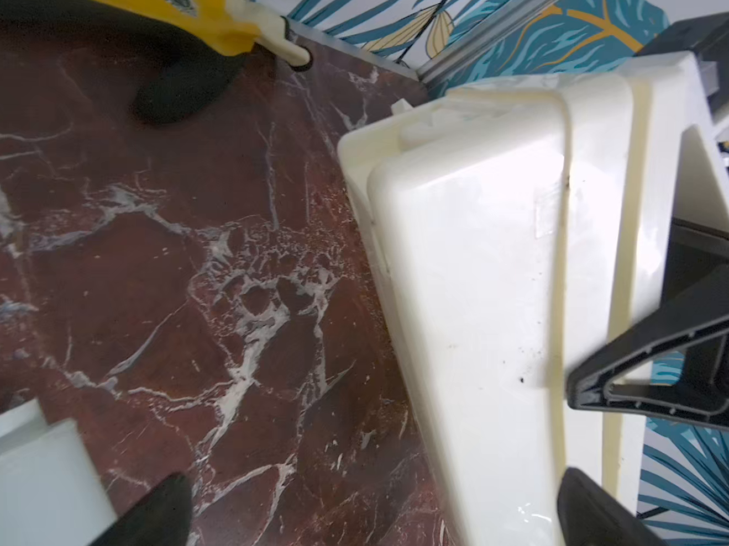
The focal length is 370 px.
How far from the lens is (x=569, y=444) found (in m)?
0.16

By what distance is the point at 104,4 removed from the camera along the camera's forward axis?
0.760 feet

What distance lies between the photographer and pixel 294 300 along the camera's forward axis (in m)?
0.32

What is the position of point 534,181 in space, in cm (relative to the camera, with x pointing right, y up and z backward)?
(5.4, 2.7, -11.7)

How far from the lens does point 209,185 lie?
28.8 cm

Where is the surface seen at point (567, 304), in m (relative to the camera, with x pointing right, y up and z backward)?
(0.077, -0.011, -0.139)

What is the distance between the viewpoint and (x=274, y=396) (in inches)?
11.09

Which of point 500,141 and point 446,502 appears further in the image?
point 446,502

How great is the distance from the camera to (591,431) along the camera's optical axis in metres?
0.17

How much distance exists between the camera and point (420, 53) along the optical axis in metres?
0.67

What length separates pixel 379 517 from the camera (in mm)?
330

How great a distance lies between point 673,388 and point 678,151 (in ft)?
0.31

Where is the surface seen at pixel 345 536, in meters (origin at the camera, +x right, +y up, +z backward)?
(-0.015, -0.198, -0.296)

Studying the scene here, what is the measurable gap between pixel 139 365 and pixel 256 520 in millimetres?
122

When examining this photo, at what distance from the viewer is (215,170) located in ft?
0.97

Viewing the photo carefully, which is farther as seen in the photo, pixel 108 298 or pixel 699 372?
pixel 108 298

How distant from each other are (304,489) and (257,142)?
10.79 inches

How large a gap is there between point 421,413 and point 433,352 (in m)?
0.03

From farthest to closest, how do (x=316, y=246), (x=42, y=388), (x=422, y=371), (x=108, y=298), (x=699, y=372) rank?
(x=316, y=246)
(x=108, y=298)
(x=42, y=388)
(x=699, y=372)
(x=422, y=371)

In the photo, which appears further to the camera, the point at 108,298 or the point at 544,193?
the point at 108,298

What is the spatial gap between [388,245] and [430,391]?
0.06 meters

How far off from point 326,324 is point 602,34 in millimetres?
631

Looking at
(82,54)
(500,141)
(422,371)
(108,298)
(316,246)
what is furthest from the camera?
(316,246)
